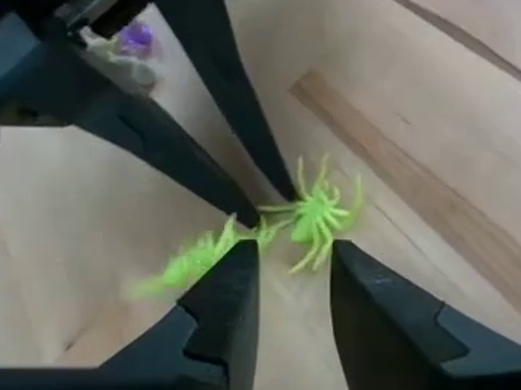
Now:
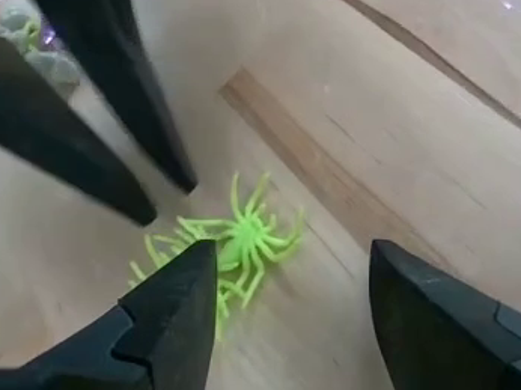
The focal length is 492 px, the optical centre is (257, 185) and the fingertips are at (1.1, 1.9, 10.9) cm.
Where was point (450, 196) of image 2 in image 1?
[511, 179]
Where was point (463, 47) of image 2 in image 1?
[519, 46]
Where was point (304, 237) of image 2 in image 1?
[368, 211]
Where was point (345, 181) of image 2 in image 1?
[410, 165]
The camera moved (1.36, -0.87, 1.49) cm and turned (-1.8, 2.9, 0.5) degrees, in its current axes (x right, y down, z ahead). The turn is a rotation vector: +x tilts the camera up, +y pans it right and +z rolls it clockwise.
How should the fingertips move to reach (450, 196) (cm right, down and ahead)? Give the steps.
In image 1: (511, 179)
Lens distortion: small
Without the rotation = (511, 179) rotated by (1.8, -2.9, -0.5) degrees = (480, 162)
Shift in y = 162 - 196 = -34 px
Pixels from centre = 162 - 185 = -23 px
Depth = (focal length * move down - pixels from centre * move ahead) / shift = (492 * (-0.87) - (-23) * 1.49) / (-34) = (-428.04 - (-34.27)) / (-34) = -393.77 / (-34) = 11.6 cm
Right of the camera = (x - centre x) * depth / focal length = (450 - 257) * 11.6 / 492 = 4.6 cm
Down from the camera = (y - centre y) * depth / focal length = (196 - 185) * 11.6 / 492 = 0.3 cm
Offset = (right, down, depth) - fingertips = (4.6, 0.3, 11.6) - (1.1, 1.9, 10.9) = (3.5, -1.6, 0.7) cm
If I closed now, would that point be between the fingertips? maybe
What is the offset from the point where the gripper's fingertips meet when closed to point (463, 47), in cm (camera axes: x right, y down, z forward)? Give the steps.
In image 1: (519, 46)
Lens distortion: small, but there's too little parallax to triangulate reliably
Depth: about 11.9 cm
Right of the camera = (x - centre x) * depth / focal length = (463 - 257) * 11.9 / 492 = 5.0 cm
Down from the camera = (y - centre y) * depth / focal length = (47 - 185) * 11.9 / 492 = -3.3 cm
Offset = (right, down, depth) - fingertips = (5.0, -3.3, 11.9) - (1.1, 1.9, 10.9) = (3.9, -5.2, 1.0) cm
If I closed now, would that point be between the fingertips? no
